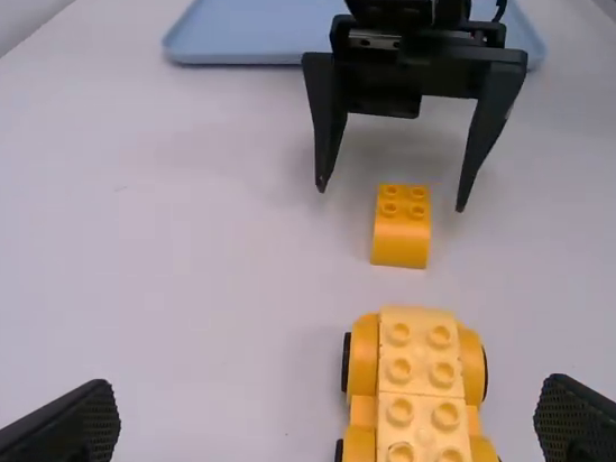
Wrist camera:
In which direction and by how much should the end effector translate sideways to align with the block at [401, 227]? It comes to 4.1cm right.
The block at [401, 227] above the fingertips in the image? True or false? True.
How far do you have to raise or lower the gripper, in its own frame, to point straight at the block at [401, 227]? It's 2.7cm down.
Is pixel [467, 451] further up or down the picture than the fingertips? Pixel [467, 451] is further down in the picture.
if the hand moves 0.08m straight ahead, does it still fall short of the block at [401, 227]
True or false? True
